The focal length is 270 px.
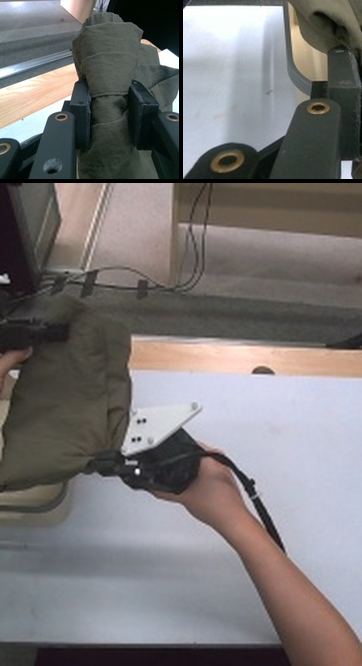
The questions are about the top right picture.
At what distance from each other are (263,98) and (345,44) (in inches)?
7.88

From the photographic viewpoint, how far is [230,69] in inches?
13.14

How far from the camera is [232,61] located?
0.34 m

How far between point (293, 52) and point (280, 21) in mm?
167

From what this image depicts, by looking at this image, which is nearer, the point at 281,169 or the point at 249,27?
the point at 281,169

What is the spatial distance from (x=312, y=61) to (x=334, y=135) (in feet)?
0.52

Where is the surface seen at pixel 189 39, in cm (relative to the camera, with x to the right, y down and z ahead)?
(-10.1, -6.3, 36.6)

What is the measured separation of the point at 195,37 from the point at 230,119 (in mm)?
133

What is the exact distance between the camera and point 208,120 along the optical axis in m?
0.30

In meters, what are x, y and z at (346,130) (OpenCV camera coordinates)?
(0.024, 0.014, 0.086)

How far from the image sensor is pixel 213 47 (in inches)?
14.04

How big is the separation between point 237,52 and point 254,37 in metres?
0.03

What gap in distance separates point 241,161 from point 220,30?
1.078 ft

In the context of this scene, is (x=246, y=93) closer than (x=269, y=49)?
Yes

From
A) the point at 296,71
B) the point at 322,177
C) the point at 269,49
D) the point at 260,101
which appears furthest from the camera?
the point at 269,49

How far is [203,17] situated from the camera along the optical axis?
38.8 centimetres

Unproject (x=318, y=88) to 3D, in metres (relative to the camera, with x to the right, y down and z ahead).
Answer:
(0.017, 0.000, 0.098)

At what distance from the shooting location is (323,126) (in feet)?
0.22

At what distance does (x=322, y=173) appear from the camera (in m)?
0.05

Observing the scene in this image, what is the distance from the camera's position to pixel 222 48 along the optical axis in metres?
0.35

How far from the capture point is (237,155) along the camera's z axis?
0.220ft

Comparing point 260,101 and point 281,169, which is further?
point 260,101

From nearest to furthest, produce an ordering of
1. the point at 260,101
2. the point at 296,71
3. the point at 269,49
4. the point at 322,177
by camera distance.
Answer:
1. the point at 322,177
2. the point at 296,71
3. the point at 260,101
4. the point at 269,49
